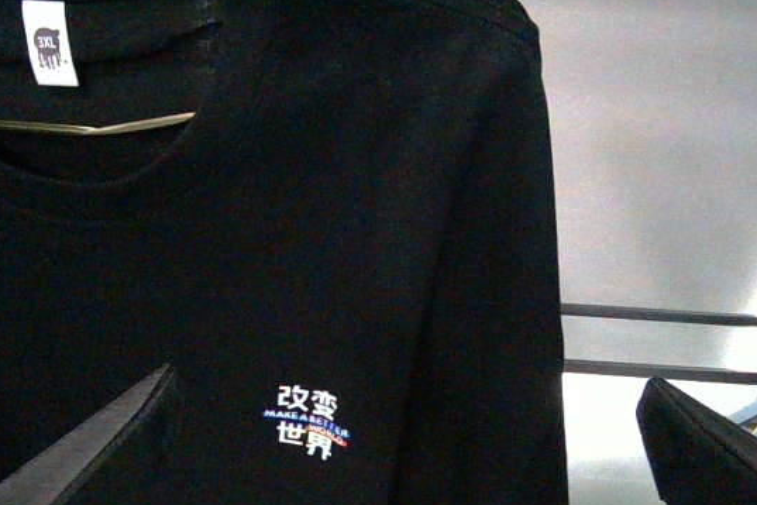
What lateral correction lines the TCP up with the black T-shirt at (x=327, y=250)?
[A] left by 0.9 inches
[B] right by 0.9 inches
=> [A] left by 0.9 inches
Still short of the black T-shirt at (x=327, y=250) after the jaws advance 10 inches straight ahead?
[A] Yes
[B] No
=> [B] No
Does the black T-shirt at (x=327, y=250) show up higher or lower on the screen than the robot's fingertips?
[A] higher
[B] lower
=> [A] higher
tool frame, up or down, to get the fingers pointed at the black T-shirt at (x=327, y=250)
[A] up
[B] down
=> [B] down
